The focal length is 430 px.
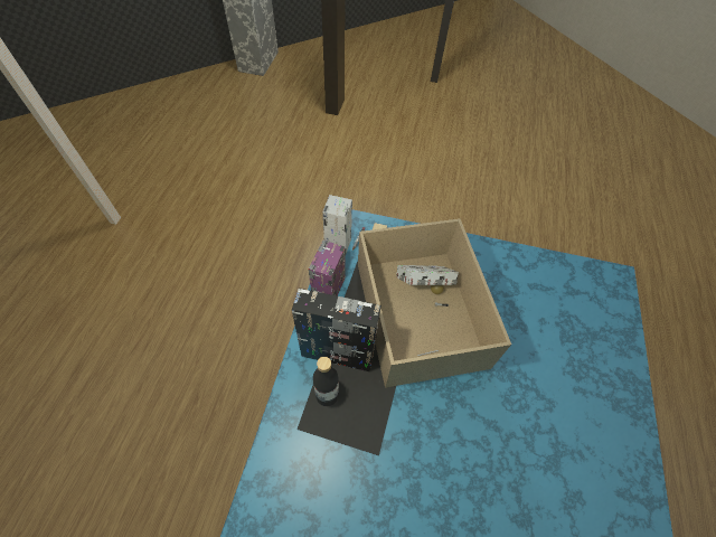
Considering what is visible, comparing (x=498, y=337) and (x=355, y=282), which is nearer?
(x=498, y=337)

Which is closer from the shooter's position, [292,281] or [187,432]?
[187,432]

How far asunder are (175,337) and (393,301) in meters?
1.30

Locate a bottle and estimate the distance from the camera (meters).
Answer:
(326,383), 0.975 meters

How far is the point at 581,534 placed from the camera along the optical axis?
38.09 inches

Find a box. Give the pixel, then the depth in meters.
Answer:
(328, 269), 1.135 meters

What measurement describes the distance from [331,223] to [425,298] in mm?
361

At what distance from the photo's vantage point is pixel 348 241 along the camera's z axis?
1.36 metres

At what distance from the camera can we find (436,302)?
4.152 feet

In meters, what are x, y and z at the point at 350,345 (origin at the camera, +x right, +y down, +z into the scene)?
(-0.018, 0.186, 1.034)

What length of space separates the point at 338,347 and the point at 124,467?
4.276 ft

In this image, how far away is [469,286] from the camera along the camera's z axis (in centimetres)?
122.7

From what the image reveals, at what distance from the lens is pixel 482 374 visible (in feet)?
3.83

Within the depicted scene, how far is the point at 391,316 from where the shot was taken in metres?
1.25

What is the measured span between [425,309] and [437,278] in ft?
0.35

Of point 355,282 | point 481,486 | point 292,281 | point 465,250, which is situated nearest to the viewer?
point 481,486

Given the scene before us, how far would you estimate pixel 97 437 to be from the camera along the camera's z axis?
1.81m

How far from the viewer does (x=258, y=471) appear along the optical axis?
40.05 inches

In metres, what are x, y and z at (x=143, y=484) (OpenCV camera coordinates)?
(-0.867, 0.876, 1.721)
